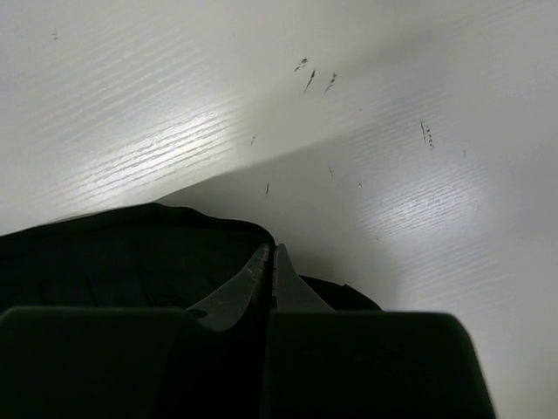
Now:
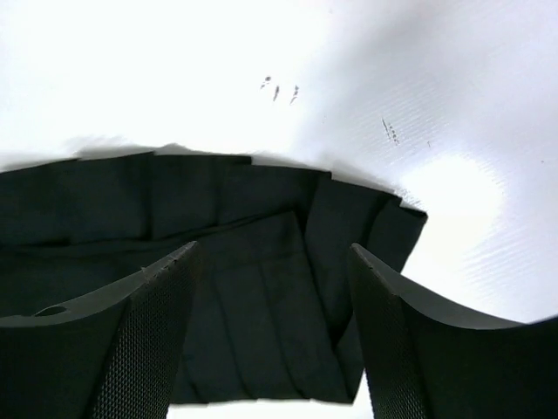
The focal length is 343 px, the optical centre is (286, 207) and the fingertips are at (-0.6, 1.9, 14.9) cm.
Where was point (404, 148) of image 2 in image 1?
[439, 155]
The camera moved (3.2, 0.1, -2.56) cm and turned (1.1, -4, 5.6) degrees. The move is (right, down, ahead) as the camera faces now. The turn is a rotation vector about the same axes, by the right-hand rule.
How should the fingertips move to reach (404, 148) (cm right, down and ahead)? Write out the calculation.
In image 1: (439, 155)
Lens distortion: small
With the camera's turn undone = (439, 155) rotated by (-1.1, 4, -5.6) degrees = (462, 144)
Parallax in x = 462 − 404 = 58 px
Pixels from centre = 462 − 286 = 176 px
Depth = (focal length × move right − pixels from centre × move ahead) / parallax = (343 × 3.2 − 176 × (-2.56)) / 58 = (1097.6 − (-450.56)) / 58 = 1548.16 / 58 = 26.7 cm
Right of the camera = (x − centre x) × depth / focal length = (404 − 286) × 26.7 / 343 = 9.2 cm
Down from the camera = (y − centre y) × depth / focal length = (148 − 207) × 26.7 / 343 = -4.6 cm
Offset = (right, down, depth) − fingertips = (9.2, -4.6, 26.7) − (-0.6, 1.9, 14.9) = (9.8, -6.5, 11.8) cm
Between the fingers? no
